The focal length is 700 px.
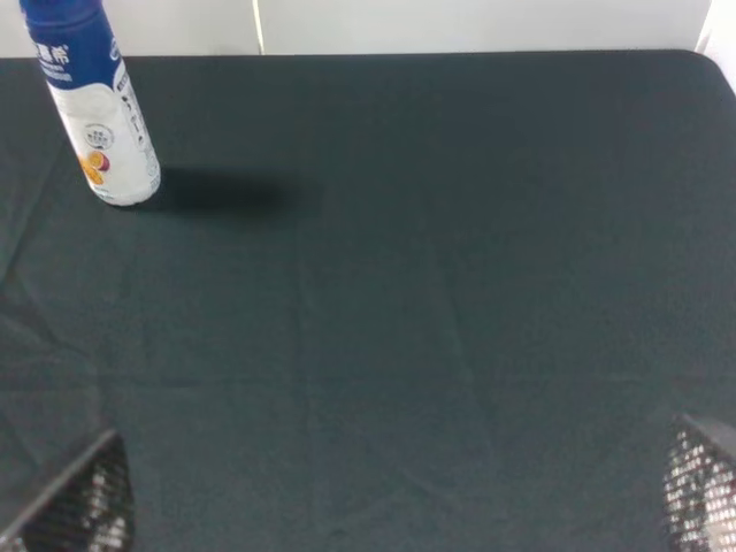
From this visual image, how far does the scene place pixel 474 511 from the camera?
14.52 inches

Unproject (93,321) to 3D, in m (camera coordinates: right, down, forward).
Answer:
(-0.175, 0.028, 0.446)

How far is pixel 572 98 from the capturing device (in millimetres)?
611

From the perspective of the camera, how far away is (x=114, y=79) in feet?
1.45

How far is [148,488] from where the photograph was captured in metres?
0.38

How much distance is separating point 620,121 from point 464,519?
37.7 cm

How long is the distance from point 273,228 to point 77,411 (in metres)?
0.18

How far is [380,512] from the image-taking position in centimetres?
36.8

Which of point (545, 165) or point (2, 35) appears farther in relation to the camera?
point (2, 35)

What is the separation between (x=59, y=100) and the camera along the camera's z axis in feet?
1.46

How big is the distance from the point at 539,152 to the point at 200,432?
34.1cm

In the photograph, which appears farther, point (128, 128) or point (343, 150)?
point (343, 150)

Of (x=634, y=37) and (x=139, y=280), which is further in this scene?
(x=634, y=37)

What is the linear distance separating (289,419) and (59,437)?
12.7cm

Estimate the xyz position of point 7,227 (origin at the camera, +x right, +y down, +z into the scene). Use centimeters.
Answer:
(-25.6, -3.5, 49.9)

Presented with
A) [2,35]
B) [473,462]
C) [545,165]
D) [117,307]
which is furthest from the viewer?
[2,35]

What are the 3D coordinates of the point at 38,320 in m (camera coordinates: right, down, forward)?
(-0.209, 0.027, 0.447)

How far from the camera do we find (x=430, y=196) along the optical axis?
528 millimetres

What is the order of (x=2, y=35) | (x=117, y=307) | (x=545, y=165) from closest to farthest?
(x=117, y=307), (x=545, y=165), (x=2, y=35)

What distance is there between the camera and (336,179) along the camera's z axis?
53.8 cm

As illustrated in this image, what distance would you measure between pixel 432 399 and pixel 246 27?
397 millimetres

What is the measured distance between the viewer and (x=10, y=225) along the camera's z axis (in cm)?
50.0

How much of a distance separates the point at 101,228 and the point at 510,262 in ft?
0.95
